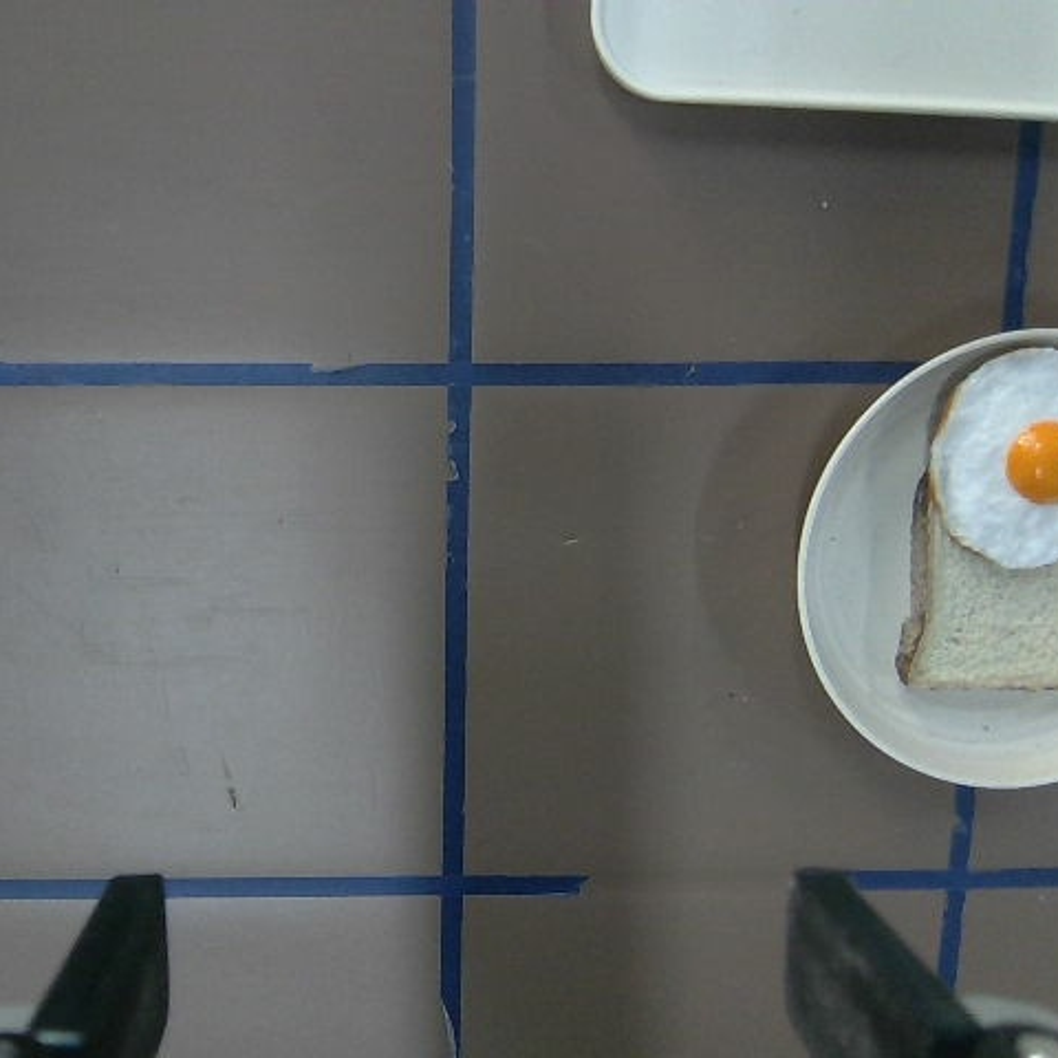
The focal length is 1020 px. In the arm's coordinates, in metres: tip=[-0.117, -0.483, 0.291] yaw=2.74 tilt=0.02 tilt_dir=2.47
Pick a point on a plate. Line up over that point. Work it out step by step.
Plate: at (964, 737)
Going straight down, the gripper lands at: (408, 581)
Gap right in the picture ≈ 0.251 m
Gap up in the picture ≈ -0.078 m
Picture right, in the arm's axes = (cos(yaw), sin(yaw)) = (cos(2.74), sin(2.74)) = (-0.920, 0.391)
Picture up, in the arm's axes = (-sin(yaw), cos(yaw)) = (-0.391, -0.920)
Move = gap right × picture right + gap up × picture up = 0.251 × (-0.920, 0.391) + (-0.078) × (-0.391, -0.920) = (-0.200, 0.170) m
Goal = tip + move = (-0.117, -0.483) + (-0.200, 0.170) = (-0.317, -0.313) m
Distance to move = √((-0.200)² + 0.170²) = 0.262 m
Lined up before the move (within 0.02 m)? 0.262 ≥ 0.02, so no
